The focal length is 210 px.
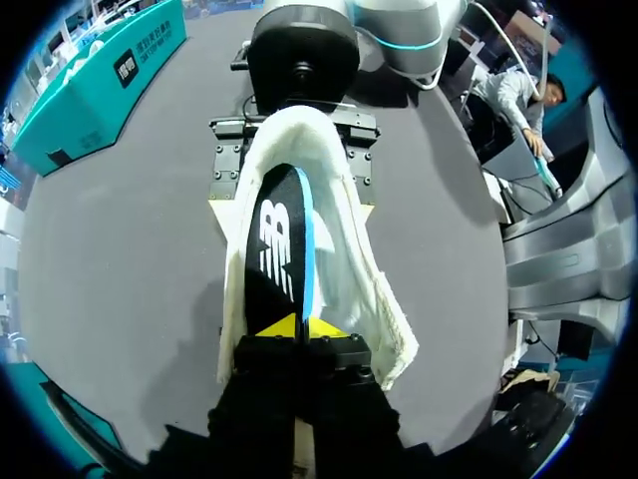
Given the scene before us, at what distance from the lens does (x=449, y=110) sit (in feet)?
1.019

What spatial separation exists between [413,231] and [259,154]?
19.0 centimetres

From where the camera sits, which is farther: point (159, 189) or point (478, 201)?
point (478, 201)

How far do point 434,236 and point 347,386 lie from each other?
215mm

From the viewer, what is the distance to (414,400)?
0.554ft

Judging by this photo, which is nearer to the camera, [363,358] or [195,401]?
[363,358]

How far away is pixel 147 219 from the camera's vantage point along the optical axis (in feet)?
0.564

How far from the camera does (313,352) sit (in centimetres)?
7.7

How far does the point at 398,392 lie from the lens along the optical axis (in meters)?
0.170

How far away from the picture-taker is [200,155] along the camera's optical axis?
199 millimetres

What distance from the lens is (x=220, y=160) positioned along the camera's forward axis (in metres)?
0.137

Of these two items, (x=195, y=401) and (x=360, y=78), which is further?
(x=360, y=78)

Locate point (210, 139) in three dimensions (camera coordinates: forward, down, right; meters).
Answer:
(0.205, -0.116, -0.117)

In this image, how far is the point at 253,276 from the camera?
4.68 inches

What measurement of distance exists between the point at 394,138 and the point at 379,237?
0.148 meters

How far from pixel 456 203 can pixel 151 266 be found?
1.240ft

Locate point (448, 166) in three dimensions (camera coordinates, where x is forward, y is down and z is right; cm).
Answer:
(25.9, -11.1, 20.7)

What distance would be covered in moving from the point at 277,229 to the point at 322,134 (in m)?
0.058

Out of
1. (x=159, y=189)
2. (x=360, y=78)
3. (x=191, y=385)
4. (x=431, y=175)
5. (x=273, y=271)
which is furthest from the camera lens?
(x=360, y=78)

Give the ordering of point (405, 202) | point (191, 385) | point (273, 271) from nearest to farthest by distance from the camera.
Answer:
point (273, 271) → point (191, 385) → point (405, 202)

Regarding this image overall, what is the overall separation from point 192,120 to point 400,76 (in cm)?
39.3

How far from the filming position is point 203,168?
0.196m

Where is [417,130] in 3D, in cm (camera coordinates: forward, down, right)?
(26.5, -16.8, 16.3)
